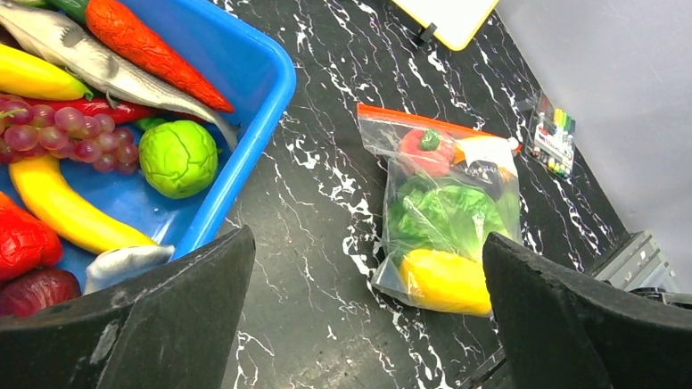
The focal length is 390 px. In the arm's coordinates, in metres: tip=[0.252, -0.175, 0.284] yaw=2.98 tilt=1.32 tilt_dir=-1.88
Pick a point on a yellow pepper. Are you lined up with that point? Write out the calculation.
Yellow pepper: at (32, 78)
Going straight down, the gripper lands at: (235, 305)
Offset right in the picture ≈ -0.186 m
Offset up in the picture ≈ 0.151 m
Picture right, in the arm's axes = (cos(yaw), sin(yaw)) = (cos(2.98), sin(2.98)) = (-0.987, 0.161)
Picture up, in the arm's axes = (-sin(yaw), cos(yaw)) = (-0.161, -0.987)
Move = offset right × picture right + offset up × picture up = -0.186 × (-0.987, 0.161) + 0.151 × (-0.161, -0.987) = (0.159, -0.179) m
New position = tip + move = (0.252, -0.175) + (0.159, -0.179) = (0.411, -0.354) m
Length of the move = √(0.159² + (-0.179)²) = 0.239 m
Lined up (within 0.02 m)? 0.239 ≥ 0.02, so no
